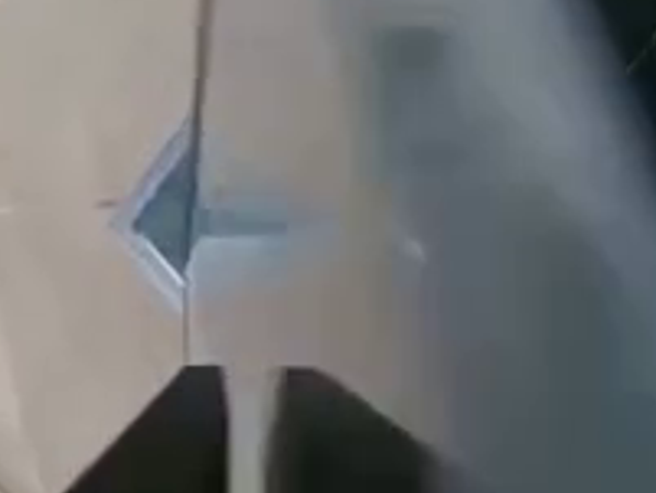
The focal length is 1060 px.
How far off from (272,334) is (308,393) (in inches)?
5.38

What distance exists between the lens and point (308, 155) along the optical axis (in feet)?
0.748

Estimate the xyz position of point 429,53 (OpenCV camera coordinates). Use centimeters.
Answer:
(1.9, -3.8, 21.5)

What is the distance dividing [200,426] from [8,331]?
0.648 feet

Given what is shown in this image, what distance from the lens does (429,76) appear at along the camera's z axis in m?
0.215

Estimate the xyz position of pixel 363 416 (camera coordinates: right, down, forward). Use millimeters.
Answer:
(3, 15, 92)

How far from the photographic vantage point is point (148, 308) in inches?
9.84

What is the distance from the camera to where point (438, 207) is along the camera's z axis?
0.710 ft

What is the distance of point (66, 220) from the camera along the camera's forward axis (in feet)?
0.845

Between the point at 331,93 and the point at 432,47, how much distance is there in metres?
0.024

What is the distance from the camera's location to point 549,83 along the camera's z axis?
0.676ft

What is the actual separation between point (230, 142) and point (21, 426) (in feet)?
0.325

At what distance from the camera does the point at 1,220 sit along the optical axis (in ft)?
0.877

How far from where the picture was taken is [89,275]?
0.256m

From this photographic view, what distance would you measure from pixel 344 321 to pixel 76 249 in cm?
7.3

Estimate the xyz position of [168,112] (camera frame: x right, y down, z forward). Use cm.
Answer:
(-3.7, -3.1, 24.2)

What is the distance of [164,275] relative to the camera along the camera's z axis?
24.5 centimetres

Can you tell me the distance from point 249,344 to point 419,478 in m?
0.161
